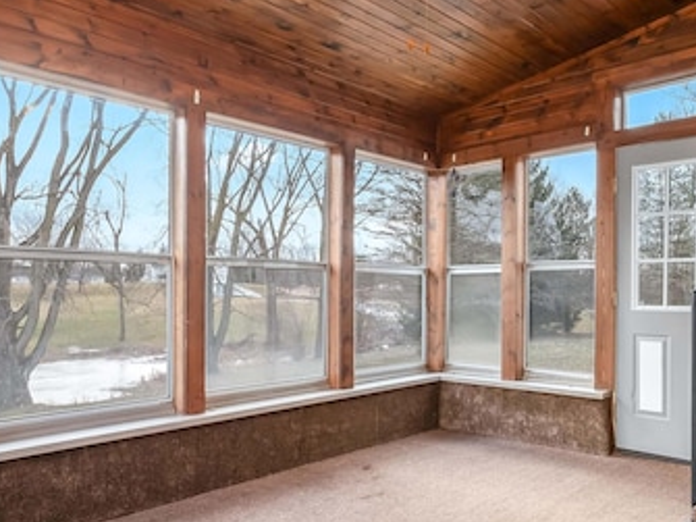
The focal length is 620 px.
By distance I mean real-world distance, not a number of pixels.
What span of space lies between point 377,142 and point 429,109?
64cm

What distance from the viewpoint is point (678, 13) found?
389 cm

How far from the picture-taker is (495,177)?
16.2ft

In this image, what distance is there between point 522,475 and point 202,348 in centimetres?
210

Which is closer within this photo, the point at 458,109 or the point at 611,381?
the point at 611,381

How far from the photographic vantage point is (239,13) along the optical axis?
11.9 ft

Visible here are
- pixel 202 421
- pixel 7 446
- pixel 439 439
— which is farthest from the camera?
pixel 439 439

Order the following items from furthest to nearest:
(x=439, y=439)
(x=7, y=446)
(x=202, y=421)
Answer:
(x=439, y=439) > (x=202, y=421) > (x=7, y=446)

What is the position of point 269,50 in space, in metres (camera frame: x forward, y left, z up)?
(4.05, 0.47, 1.30)

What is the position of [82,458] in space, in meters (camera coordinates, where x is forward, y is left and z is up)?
(3.14, 1.29, -0.98)

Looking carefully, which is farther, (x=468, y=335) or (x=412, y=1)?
(x=468, y=335)

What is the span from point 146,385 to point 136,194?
106cm

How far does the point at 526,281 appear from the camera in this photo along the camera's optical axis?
4.67 m

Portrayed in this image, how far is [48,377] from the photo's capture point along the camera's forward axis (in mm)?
3260

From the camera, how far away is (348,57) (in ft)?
13.8

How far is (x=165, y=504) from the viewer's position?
3398mm

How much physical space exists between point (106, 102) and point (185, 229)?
0.76 meters

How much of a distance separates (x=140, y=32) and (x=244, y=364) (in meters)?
1.98

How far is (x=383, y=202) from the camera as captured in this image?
4985 millimetres

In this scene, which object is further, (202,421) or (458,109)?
(458,109)

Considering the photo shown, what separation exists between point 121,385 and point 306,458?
1.29 metres

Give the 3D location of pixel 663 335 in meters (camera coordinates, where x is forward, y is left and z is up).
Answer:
(3.88, -2.12, -0.50)

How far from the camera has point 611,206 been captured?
415 cm
